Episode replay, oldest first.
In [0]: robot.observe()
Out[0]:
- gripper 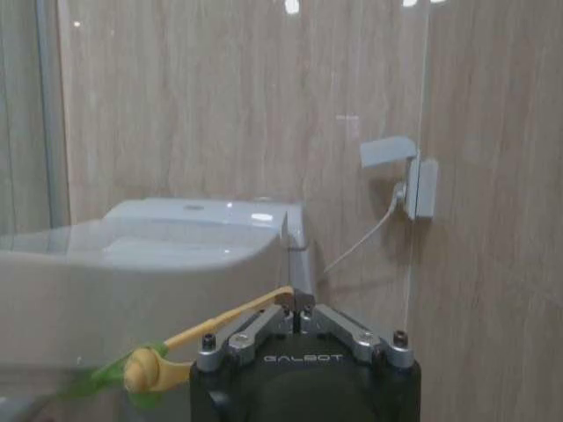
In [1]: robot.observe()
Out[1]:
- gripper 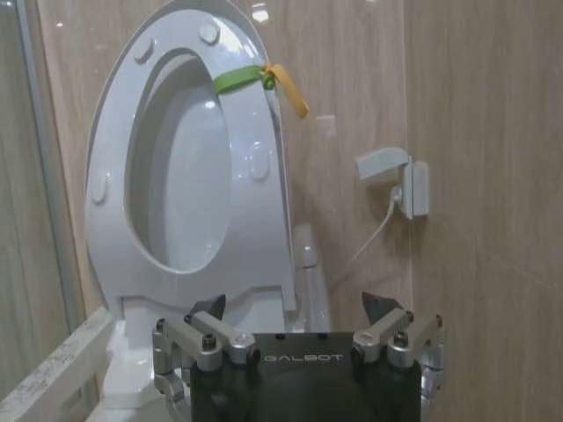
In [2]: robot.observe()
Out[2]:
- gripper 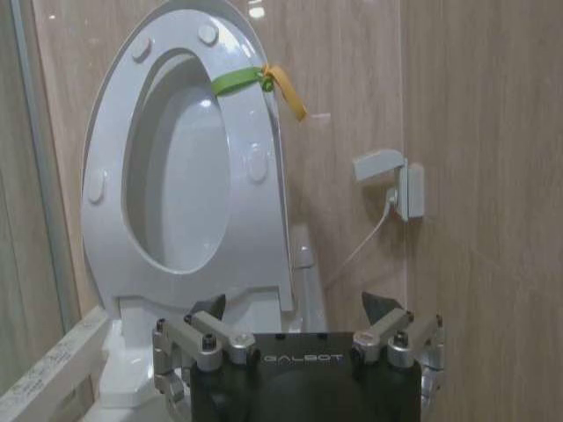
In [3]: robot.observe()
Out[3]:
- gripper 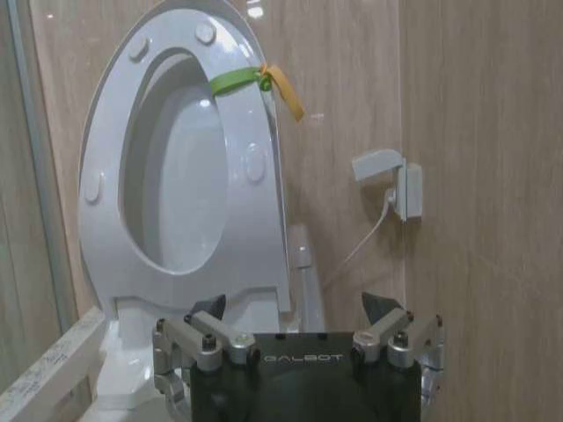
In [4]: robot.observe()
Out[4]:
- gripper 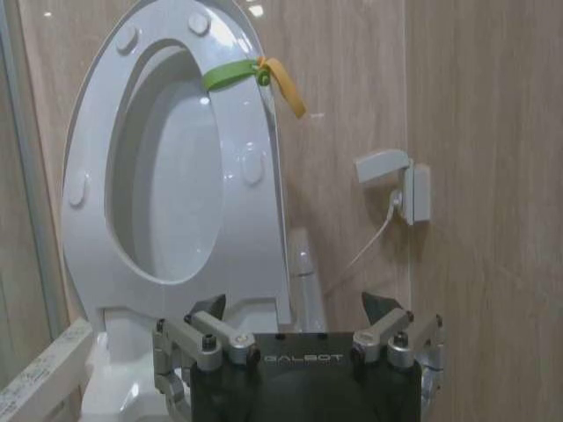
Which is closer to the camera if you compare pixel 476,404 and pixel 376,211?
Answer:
pixel 476,404
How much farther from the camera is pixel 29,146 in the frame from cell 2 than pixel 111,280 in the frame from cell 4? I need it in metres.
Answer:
0.393 m
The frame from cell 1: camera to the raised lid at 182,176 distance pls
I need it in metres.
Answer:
0.568 m
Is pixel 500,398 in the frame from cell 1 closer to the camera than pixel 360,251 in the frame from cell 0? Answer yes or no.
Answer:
yes
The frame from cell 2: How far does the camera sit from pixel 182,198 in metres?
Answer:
0.567 m
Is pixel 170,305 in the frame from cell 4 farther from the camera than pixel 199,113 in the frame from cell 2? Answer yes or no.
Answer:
no
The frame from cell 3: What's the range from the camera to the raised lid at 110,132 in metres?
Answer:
0.511 m
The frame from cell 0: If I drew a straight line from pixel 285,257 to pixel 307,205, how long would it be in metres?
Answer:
0.222 m
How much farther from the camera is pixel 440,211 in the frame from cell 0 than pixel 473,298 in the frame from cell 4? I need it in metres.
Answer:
0.088 m
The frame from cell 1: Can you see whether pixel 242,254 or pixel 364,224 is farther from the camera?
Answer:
pixel 364,224
